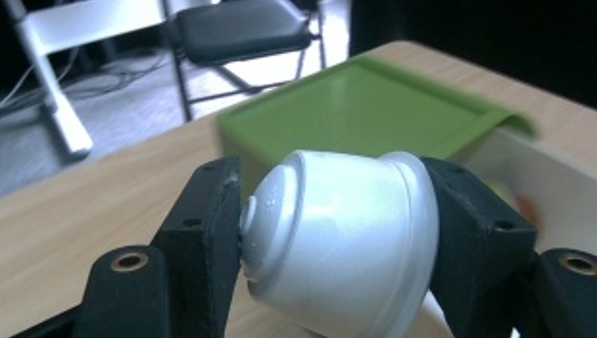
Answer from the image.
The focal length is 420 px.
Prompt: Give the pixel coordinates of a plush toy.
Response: no plush toy in this image

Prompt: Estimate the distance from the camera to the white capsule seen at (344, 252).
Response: about 3.3 inches

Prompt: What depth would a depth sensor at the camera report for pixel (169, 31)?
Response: about 45.8 inches

